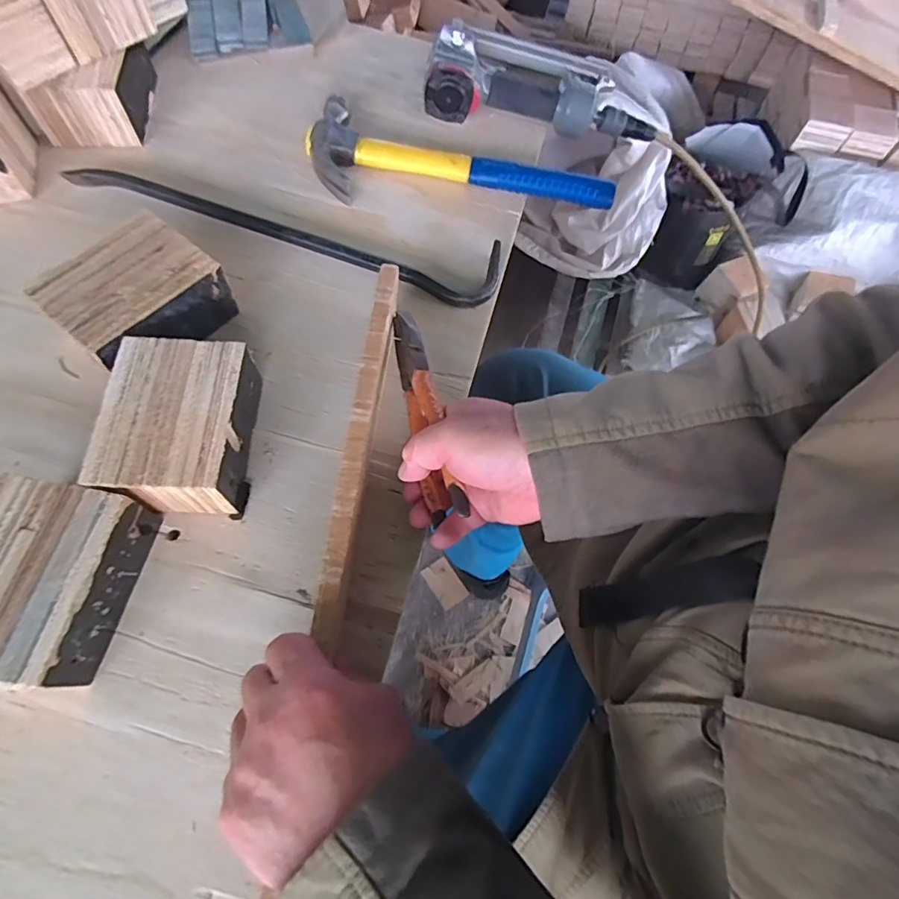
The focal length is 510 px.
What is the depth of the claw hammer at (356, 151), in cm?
55.9
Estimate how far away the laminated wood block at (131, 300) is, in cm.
44.2
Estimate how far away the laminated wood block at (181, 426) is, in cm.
40.2
